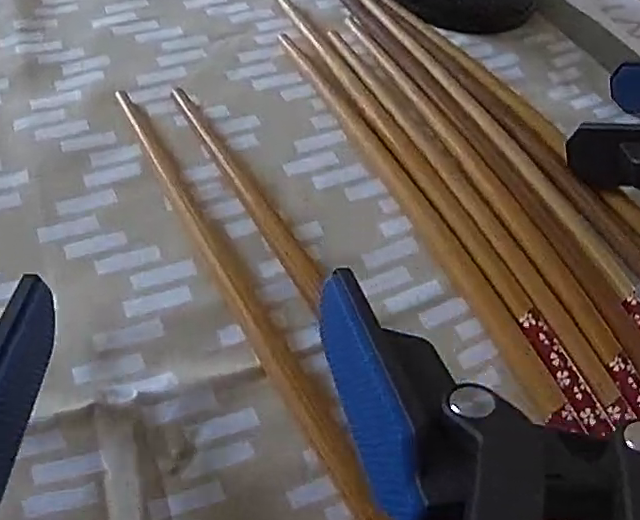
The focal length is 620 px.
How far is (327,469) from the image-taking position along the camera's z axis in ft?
0.42

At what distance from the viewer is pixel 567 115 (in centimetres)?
19.9

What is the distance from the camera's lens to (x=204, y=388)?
13.3 cm

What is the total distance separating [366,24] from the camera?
0.21 meters

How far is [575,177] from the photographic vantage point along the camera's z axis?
178mm

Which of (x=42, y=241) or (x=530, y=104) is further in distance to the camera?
(x=530, y=104)

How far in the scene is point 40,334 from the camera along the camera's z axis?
3.99 inches

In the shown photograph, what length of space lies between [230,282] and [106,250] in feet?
0.10

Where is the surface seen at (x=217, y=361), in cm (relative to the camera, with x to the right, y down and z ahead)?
(-2.2, 2.3, 13.7)

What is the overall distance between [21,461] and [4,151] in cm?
9.0

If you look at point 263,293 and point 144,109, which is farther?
point 144,109

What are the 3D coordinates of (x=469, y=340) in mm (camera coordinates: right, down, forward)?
(37, 21, 150)

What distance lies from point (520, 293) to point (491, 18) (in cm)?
11.5

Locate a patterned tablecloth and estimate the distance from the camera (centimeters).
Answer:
(2, 40), 17.9 centimeters

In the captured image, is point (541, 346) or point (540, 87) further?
point (540, 87)

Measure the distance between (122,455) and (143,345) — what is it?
27 millimetres

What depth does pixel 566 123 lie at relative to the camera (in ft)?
0.64

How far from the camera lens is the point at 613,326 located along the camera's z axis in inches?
6.00
